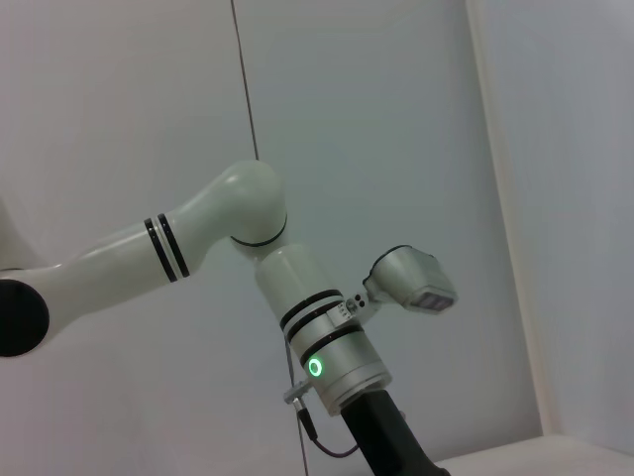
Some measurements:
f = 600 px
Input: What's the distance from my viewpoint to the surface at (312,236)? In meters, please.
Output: 0.816 meters
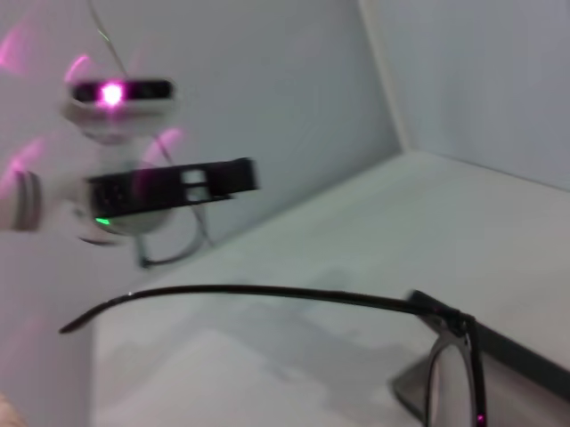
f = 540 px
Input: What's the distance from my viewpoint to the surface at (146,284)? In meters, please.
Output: 0.816 meters
